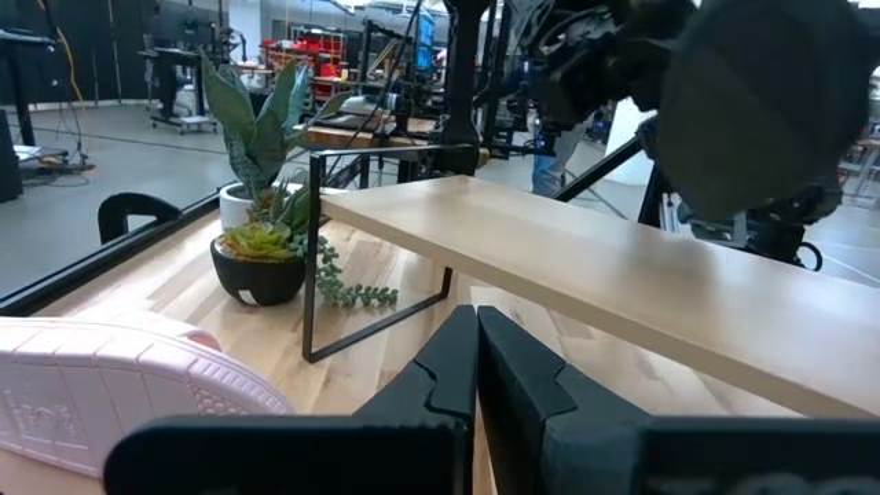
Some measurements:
Q1. Tell me the along-axis distance from the gripper's tips to the sole-up pink slide at x=96, y=377. Give it in centimetres.
A1. 9.9 cm

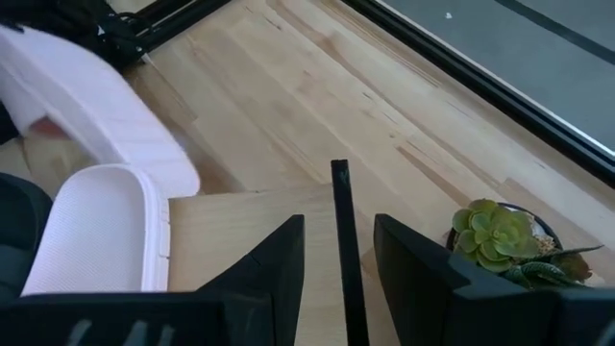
Q2. Tell me the along-axis distance from the gripper's tips to the strap-up pink slide at x=103, y=250. Give it in centimetres.
A2. 7.1 cm

